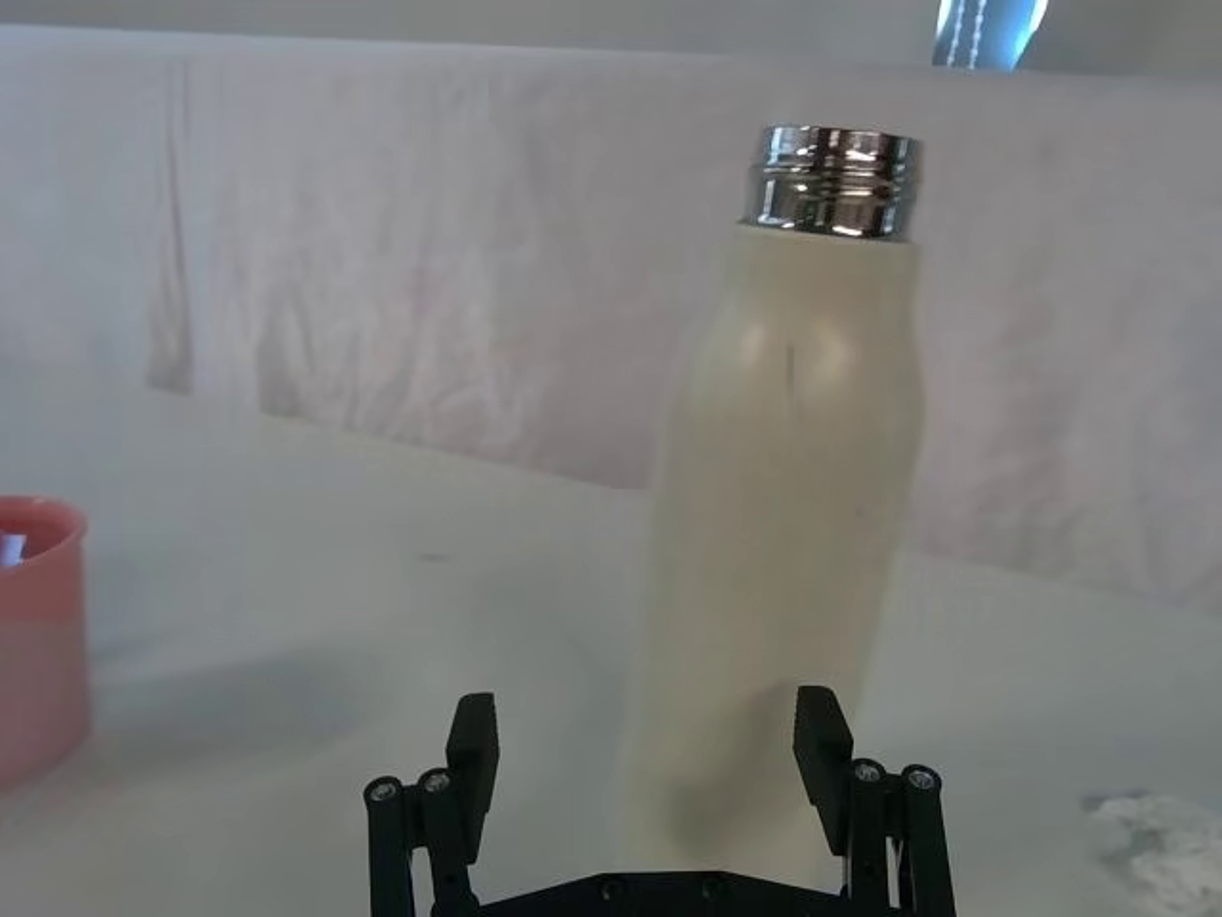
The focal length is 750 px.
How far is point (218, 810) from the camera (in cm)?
25.1
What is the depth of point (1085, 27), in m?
0.649
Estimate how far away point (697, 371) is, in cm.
18.3
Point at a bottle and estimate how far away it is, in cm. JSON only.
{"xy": [791, 438], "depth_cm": 16.8}
